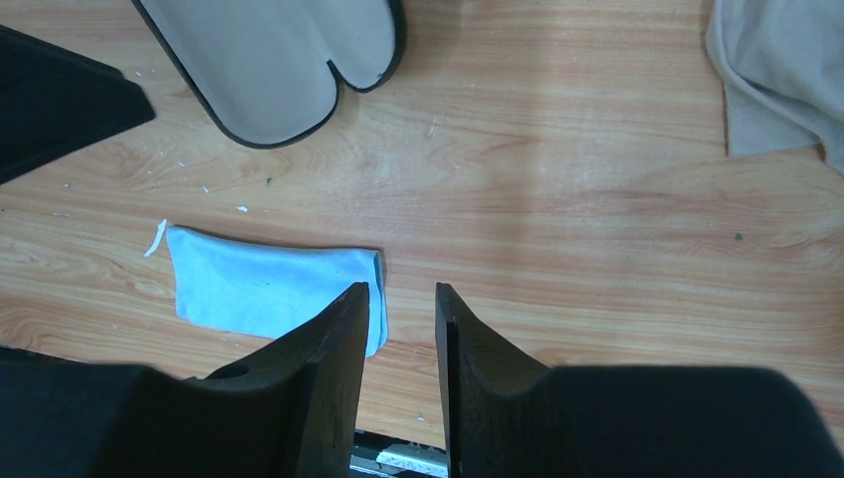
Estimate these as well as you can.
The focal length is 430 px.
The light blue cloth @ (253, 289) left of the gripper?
Yes

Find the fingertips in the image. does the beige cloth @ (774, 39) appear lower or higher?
The beige cloth @ (774, 39) is higher in the image.

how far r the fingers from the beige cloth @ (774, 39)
159 mm from the fingertips.

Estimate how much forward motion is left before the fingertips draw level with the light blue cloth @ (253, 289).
About 63 mm.

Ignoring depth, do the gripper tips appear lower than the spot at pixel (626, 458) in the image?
No.

